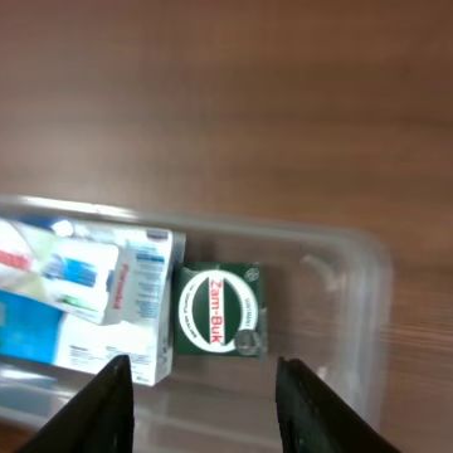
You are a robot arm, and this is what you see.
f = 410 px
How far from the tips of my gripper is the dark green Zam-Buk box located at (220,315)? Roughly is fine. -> Approximately 19 centimeters
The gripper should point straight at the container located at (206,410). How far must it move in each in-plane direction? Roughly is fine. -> Left: 1 centimeter, down: 19 centimeters
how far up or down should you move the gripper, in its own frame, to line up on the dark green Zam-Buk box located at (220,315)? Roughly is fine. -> Down: 10 centimeters
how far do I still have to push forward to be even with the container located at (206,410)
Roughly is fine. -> Approximately 15 centimeters
